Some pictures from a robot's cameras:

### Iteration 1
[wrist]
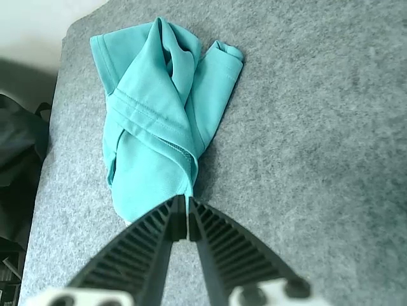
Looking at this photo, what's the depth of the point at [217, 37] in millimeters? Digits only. 290
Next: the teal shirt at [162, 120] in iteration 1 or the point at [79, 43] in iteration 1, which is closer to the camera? teal shirt at [162, 120] in iteration 1

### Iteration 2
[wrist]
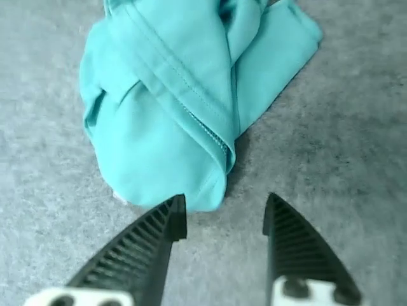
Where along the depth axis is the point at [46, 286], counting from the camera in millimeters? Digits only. 256
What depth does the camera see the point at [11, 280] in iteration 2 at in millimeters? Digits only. 267

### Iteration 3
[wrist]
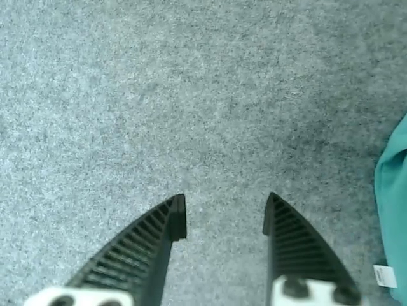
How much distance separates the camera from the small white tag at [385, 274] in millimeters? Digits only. 205
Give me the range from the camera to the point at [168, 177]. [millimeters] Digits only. 249
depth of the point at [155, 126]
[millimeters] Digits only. 255
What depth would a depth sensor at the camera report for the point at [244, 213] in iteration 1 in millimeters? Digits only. 218
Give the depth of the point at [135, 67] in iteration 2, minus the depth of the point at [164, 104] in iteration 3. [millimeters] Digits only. -62
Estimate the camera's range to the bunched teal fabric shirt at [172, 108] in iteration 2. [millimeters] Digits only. 191
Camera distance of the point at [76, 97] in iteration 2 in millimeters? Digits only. 260
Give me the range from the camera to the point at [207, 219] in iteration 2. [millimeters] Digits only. 219
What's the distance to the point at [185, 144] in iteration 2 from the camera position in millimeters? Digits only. 193
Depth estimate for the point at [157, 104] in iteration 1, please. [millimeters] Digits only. 256
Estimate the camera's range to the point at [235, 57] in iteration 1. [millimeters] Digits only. 251
